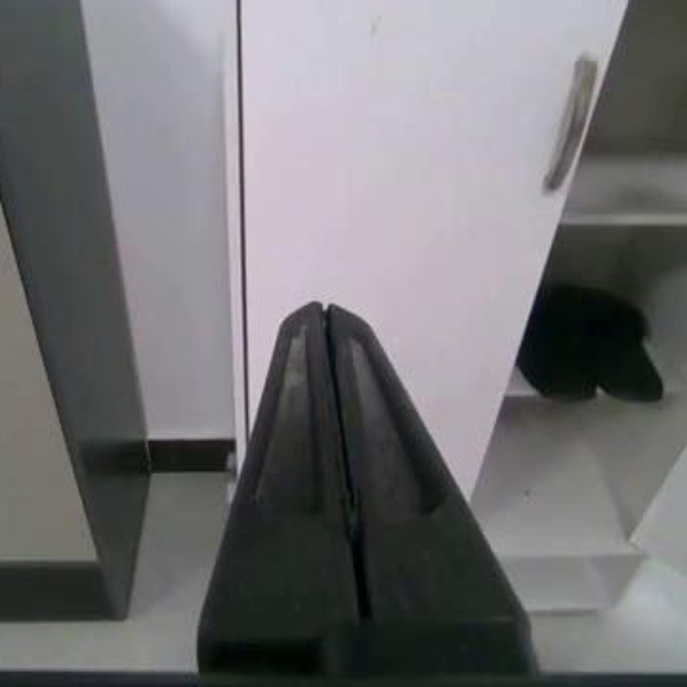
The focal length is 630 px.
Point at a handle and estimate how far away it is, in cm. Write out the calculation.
Location: (584, 67)
Edges: (556, 189), (590, 58)
Size in the image = √((590 - 556)² + (189 - 58)²) = 135 px
Physical size ≈ 8.3 cm
Distance = focal length × physical size / size in the image = 630 × 8.3 / 135 = 38.7 cm
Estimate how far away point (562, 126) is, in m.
0.404
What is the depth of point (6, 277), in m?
0.466
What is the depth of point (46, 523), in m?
0.658
